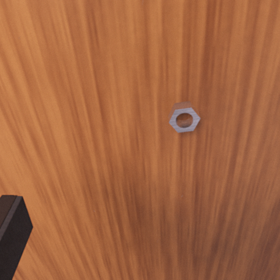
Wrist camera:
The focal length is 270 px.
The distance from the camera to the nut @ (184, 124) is 166 mm.
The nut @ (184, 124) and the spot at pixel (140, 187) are 66 mm apart.
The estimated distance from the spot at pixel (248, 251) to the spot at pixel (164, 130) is 153 mm.
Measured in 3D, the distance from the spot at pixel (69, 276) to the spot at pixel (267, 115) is 257 mm.
